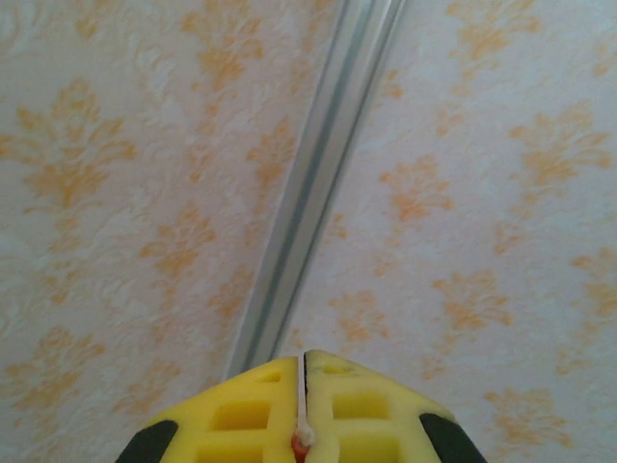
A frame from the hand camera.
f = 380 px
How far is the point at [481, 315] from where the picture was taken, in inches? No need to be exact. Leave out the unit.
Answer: 11
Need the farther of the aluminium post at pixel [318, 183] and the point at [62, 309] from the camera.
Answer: aluminium post at pixel [318, 183]
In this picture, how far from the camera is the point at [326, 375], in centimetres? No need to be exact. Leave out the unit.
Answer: 8
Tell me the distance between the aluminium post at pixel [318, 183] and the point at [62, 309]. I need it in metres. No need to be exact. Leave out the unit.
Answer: 0.19
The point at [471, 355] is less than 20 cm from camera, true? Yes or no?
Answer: No
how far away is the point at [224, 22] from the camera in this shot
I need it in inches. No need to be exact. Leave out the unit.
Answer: 7
